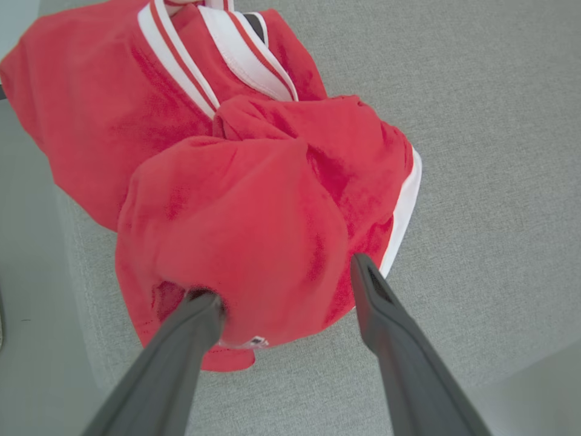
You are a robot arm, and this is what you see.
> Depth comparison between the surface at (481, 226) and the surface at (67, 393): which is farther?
The surface at (67, 393) sits farther back.
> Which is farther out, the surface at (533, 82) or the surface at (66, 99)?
The surface at (533, 82) lies farther out.
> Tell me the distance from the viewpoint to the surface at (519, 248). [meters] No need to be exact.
Around 0.23 metres.
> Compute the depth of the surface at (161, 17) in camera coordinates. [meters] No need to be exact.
The camera is 0.13 metres from the surface at (161, 17).
